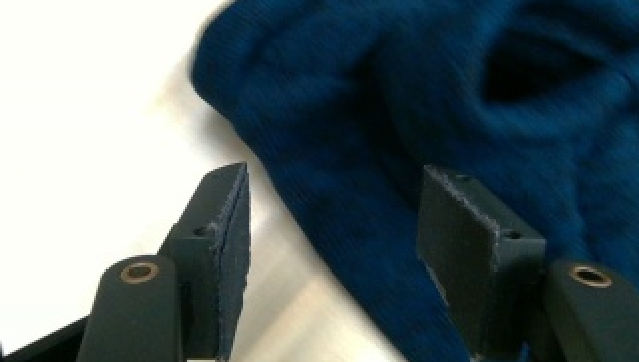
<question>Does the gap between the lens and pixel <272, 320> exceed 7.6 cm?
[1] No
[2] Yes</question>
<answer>2</answer>
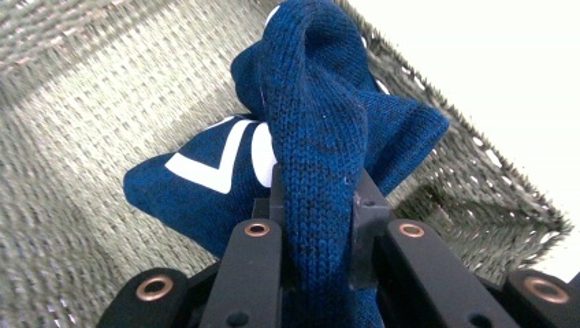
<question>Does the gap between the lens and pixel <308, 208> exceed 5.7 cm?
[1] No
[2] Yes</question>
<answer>2</answer>
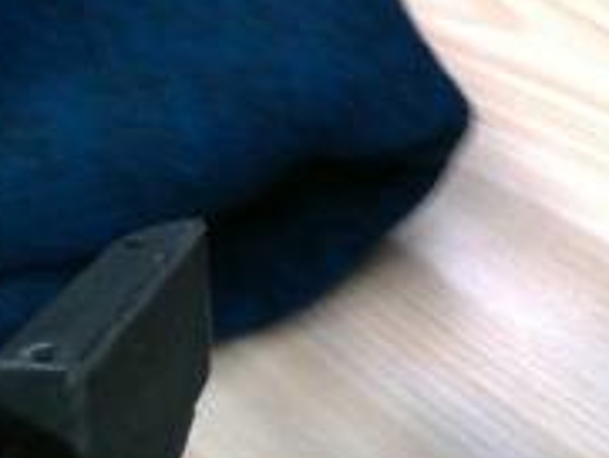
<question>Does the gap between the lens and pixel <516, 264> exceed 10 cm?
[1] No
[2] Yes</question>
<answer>2</answer>
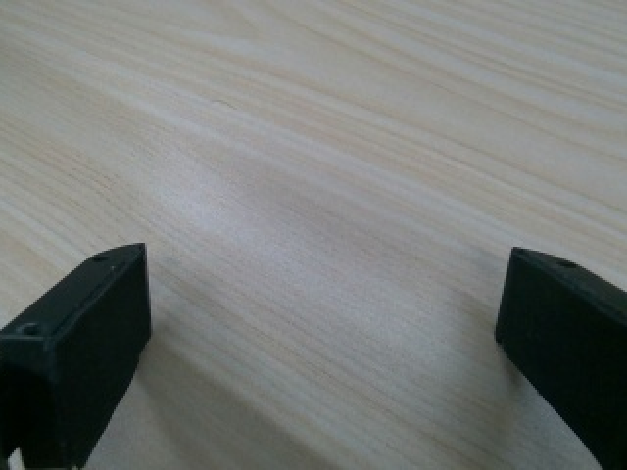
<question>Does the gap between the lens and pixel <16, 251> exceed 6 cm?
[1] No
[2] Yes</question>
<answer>2</answer>
